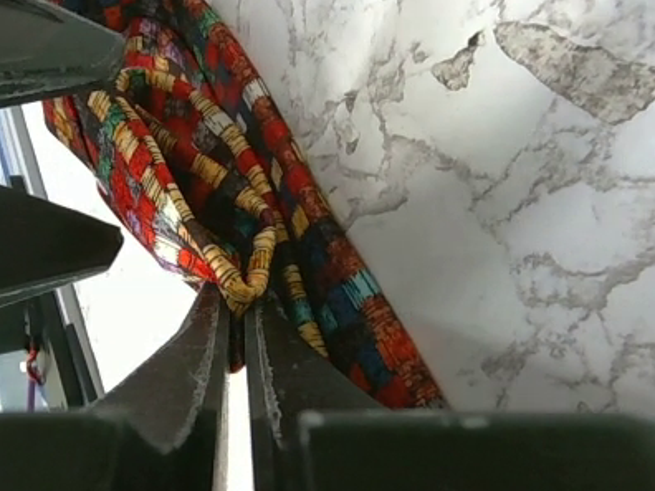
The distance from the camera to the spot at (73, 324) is 15 in.
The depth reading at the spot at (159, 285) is 10 in.
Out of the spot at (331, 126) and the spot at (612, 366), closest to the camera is the spot at (612, 366).
